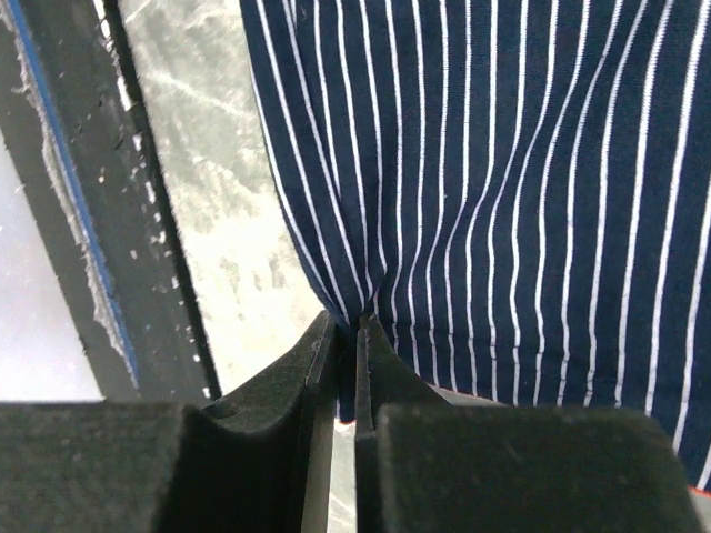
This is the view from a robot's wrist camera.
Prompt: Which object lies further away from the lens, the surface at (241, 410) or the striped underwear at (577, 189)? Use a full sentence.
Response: Of the surface at (241, 410) and the striped underwear at (577, 189), the one with the larger depth is the striped underwear at (577, 189).

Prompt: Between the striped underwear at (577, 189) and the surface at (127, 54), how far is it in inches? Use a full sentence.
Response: Between the surface at (127, 54) and the striped underwear at (577, 189), the distance is 6.9 inches.

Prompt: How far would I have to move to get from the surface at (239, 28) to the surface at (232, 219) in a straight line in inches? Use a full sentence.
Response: Measured in 3D, the distance from the surface at (239, 28) to the surface at (232, 219) is 2.7 inches.

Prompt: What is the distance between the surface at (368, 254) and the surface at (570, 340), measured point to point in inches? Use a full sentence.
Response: A string stretched from the surface at (368, 254) to the surface at (570, 340) would measure 2.5 inches.

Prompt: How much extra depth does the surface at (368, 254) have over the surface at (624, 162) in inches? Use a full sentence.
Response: The distance from the camera to the surface at (368, 254) exceeds that to the surface at (624, 162) by 1.6 inches.

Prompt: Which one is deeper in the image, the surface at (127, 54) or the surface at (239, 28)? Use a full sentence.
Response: Of the surface at (239, 28) and the surface at (127, 54), the more remote from the camera is the surface at (127, 54).

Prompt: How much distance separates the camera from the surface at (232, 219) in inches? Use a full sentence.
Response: The camera sees the surface at (232, 219) at a depth of 7.5 inches.

